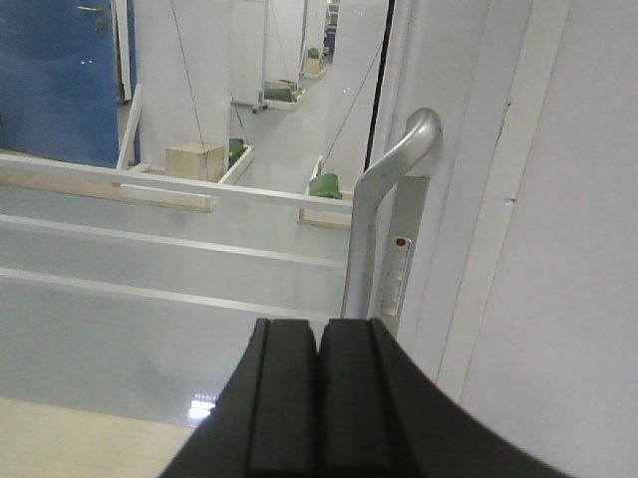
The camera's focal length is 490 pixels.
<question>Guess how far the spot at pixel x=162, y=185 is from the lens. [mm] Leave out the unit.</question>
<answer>502</answer>
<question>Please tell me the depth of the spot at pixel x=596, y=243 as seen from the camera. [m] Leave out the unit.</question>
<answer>0.458</answer>
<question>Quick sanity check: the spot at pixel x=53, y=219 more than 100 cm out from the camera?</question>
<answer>no</answer>
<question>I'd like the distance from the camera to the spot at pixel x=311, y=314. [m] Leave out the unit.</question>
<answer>0.521</answer>
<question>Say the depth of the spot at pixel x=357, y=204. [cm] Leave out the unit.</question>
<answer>39.7</answer>
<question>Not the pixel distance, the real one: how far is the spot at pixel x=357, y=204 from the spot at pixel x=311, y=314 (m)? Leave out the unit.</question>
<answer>0.171</answer>
